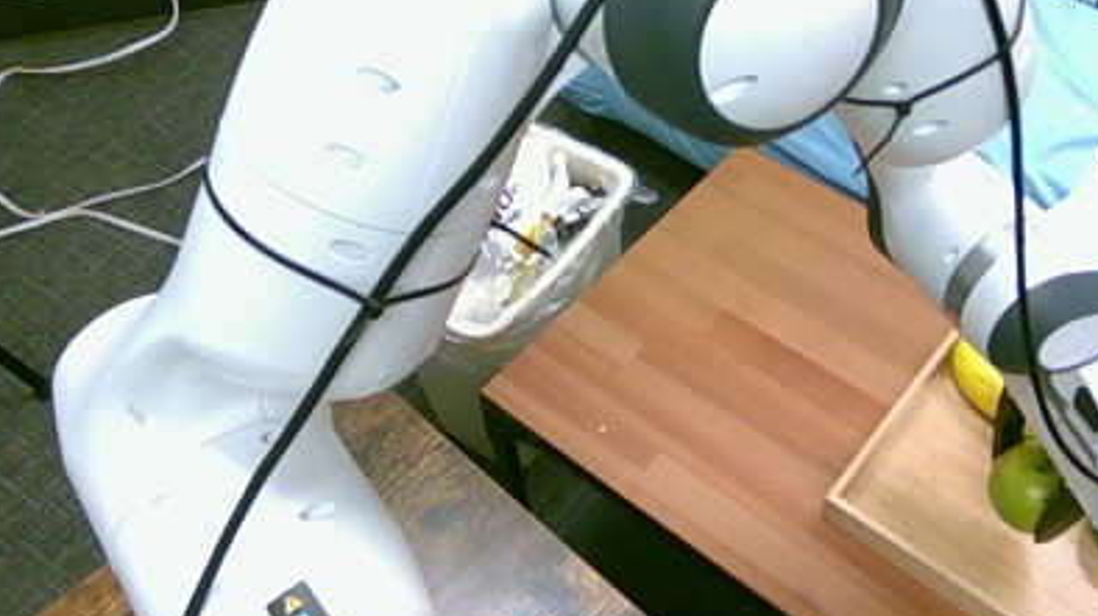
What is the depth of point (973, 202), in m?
0.716
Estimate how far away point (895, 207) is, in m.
0.740
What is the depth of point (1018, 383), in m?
0.874
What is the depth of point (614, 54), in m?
0.387
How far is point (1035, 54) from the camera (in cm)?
52.3
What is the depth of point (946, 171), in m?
0.735
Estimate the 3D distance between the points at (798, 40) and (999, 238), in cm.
37.6
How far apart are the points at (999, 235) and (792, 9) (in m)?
0.384
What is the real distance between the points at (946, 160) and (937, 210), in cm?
19.0
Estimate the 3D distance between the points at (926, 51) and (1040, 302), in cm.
24.9
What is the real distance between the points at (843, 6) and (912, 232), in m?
0.393
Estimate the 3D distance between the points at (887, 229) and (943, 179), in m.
0.051
